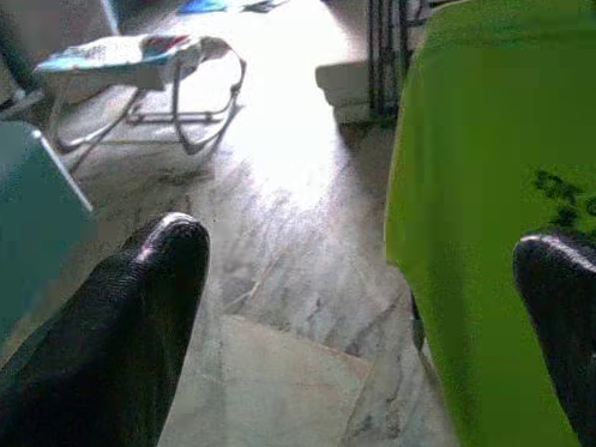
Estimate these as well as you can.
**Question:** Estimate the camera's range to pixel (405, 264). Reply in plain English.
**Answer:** Seen from the camera, pixel (405, 264) lies at a depth of 428 mm.

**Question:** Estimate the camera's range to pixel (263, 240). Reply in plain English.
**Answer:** Seen from the camera, pixel (263, 240) lies at a depth of 1165 mm.

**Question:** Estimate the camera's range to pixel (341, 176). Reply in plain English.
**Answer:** Seen from the camera, pixel (341, 176) lies at a depth of 1297 mm.

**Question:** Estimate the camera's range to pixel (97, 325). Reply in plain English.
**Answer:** Seen from the camera, pixel (97, 325) lies at a depth of 64 mm.

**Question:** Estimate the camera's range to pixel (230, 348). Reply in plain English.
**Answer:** Seen from the camera, pixel (230, 348) lies at a depth of 950 mm.

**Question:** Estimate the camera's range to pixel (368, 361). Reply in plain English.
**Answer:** Seen from the camera, pixel (368, 361) lies at a depth of 884 mm.

